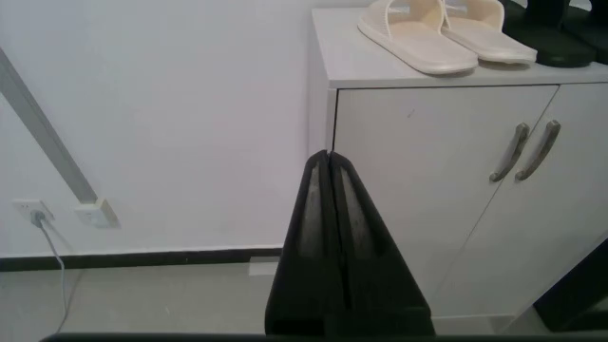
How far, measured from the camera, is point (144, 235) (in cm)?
96.2

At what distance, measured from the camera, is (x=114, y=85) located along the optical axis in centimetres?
65.2

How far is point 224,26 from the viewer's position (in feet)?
1.960

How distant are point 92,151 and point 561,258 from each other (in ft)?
3.605

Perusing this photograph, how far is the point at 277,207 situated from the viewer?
914mm

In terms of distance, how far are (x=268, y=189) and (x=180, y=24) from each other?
0.450 m

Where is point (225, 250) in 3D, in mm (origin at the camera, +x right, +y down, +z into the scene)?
(-245, 247, 1020)

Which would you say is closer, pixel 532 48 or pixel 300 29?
pixel 532 48

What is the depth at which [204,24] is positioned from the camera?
0.592 meters

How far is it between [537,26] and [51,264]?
139.5 cm

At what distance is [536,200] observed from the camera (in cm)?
51.7

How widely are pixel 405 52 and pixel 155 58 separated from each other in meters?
0.497

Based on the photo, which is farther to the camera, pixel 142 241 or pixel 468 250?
pixel 142 241

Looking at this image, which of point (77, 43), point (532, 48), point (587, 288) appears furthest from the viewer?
point (587, 288)

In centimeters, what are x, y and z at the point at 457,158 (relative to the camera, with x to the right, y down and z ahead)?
(22.6, -2.5, 43.8)

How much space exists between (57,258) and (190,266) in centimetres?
40.7

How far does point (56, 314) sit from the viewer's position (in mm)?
944

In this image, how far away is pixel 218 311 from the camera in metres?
0.966

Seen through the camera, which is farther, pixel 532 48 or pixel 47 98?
pixel 47 98

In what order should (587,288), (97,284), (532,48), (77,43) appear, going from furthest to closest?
(97,284), (587,288), (77,43), (532,48)

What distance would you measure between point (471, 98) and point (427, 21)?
140mm

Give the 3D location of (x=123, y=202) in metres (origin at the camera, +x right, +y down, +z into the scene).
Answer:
(-0.497, 0.076, 0.865)

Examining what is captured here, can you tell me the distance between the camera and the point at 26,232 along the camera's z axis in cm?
92.4
